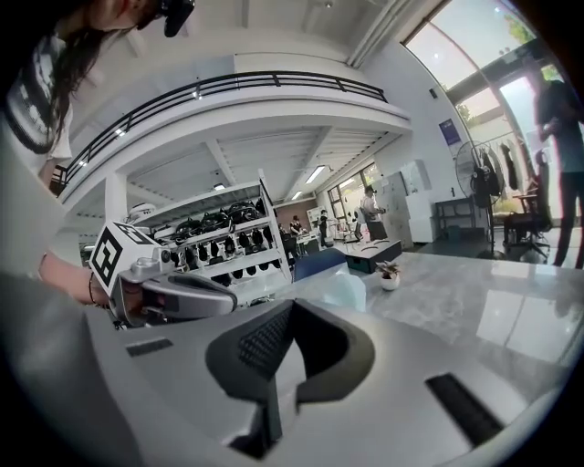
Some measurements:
Q1. Depth order question: does pixel (x=356, y=171) come after pixel (x=179, y=168) going away from the camera? Reply YES or NO.
A1. YES.

Q2. How far does pixel (x=316, y=239) sit from pixel (x=329, y=181)?
A2. roughly 2.45 meters

Q3. Which object, pixel (x=316, y=239) or pixel (x=329, y=181), has more distance to the camera?
A3. Pixel (x=329, y=181) lies farther out.

Q4. Is pixel (x=255, y=160) more than 1.4 meters from where the picture was taken? Reply YES or NO.
A4. YES.

Q5. Could you estimate how far pixel (x=255, y=174) is from the camera?
A5. Somewhere near 3.39 meters.

Q6. camera to pixel (x=402, y=241) distance pls
A6. Looks like 2.69 meters.

